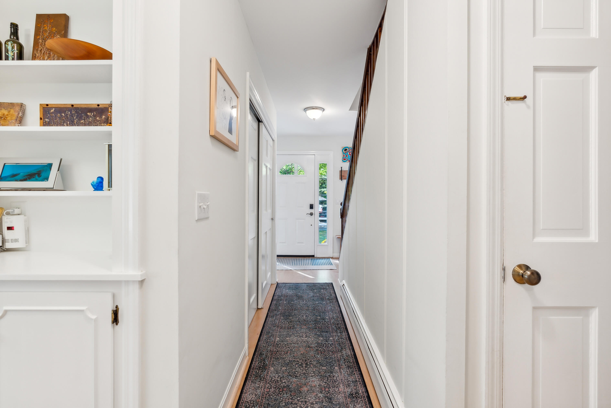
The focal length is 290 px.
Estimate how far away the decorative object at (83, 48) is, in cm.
127.5
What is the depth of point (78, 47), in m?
1.222
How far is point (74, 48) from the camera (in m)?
1.222
